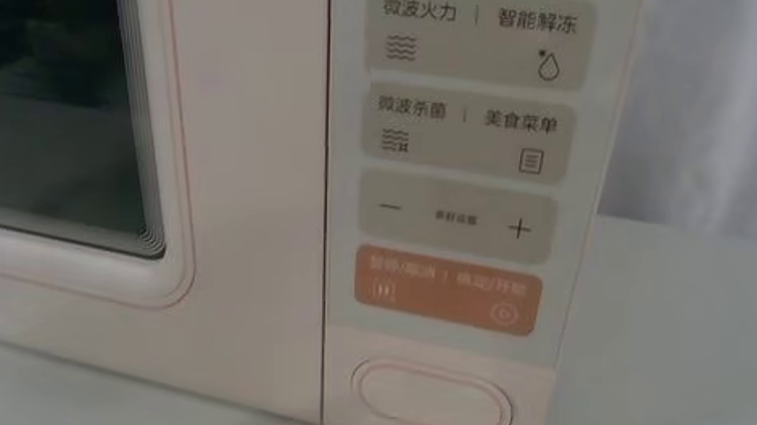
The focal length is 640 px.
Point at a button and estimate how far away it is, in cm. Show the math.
Pixel: (434, 395)
Endpoints: (354, 380), (509, 419)
Size in the image = √((509 − 354)² + (419 − 380)²) = 160 px
Real size ≈ 5.6 cm
Depth = focal length × real size / size in the image = 640 × 5.6 / 160 = 22.4 cm
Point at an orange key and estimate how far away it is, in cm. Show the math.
Pixel: (440, 298)
Endpoints: (356, 272), (538, 307)
Size in the image = √((538 − 356)² + (307 − 272)²) = 185 px
Real size ≈ 5.9 cm
Depth = focal length × real size / size in the image = 640 × 5.9 / 185 = 20.4 cm
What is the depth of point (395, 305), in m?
0.211
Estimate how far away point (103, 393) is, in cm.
27.5
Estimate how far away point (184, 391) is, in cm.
27.8
